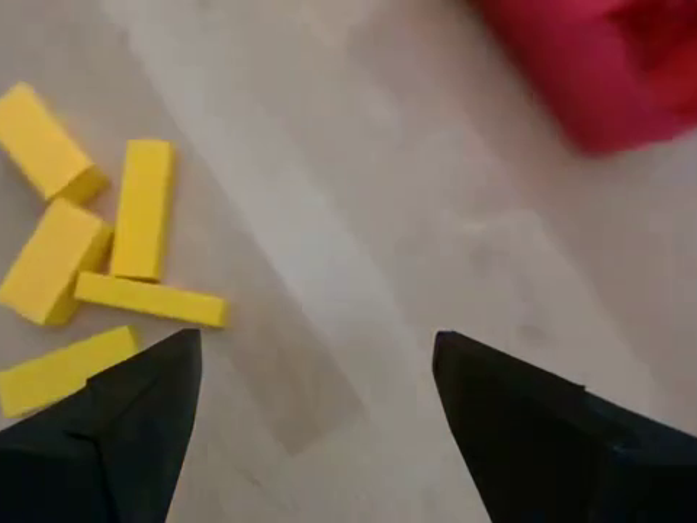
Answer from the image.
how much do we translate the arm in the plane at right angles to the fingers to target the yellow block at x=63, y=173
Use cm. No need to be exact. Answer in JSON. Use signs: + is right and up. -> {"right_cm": -12, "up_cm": 1}
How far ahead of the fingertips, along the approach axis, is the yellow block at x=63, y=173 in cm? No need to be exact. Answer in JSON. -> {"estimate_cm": 15}
